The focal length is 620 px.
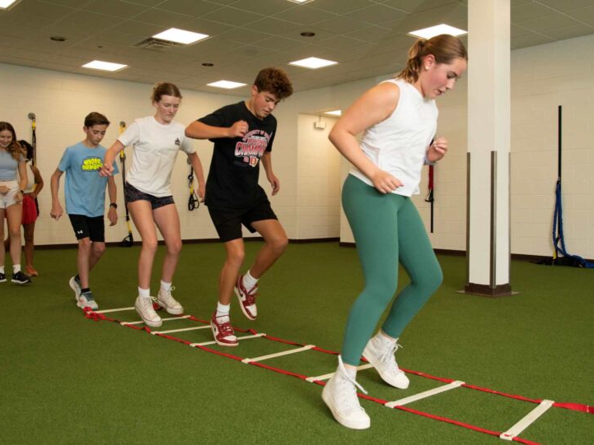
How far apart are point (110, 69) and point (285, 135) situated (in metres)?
3.68

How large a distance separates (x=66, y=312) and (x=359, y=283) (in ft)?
9.10

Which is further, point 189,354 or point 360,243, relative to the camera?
point 189,354

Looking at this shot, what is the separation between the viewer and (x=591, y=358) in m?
3.04

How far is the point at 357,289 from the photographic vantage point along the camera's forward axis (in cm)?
547

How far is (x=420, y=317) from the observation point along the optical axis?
409cm

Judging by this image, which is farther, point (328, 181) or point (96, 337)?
point (328, 181)

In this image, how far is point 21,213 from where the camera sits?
226 inches

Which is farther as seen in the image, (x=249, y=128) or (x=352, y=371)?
(x=249, y=128)

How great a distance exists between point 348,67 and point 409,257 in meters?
8.03

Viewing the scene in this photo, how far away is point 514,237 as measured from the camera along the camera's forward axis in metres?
8.63

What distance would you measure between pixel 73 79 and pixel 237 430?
9.52 metres

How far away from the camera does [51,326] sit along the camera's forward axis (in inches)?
148

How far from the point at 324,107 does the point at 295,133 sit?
0.82m

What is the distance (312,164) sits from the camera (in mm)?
12491

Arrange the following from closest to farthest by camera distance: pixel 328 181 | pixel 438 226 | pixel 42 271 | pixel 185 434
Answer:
1. pixel 185 434
2. pixel 42 271
3. pixel 438 226
4. pixel 328 181

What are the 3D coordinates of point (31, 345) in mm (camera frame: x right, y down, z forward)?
(-1399, 647, 3255)

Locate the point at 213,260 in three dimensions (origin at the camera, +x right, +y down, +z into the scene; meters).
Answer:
(-1.11, 0.51, 8.22)

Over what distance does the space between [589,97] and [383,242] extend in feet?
22.4

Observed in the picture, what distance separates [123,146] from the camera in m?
3.73

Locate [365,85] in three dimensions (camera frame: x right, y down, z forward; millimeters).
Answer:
(1209, -2431, 10877)

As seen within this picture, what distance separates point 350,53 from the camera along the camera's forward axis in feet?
29.4

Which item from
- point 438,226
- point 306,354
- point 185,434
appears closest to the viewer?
point 185,434
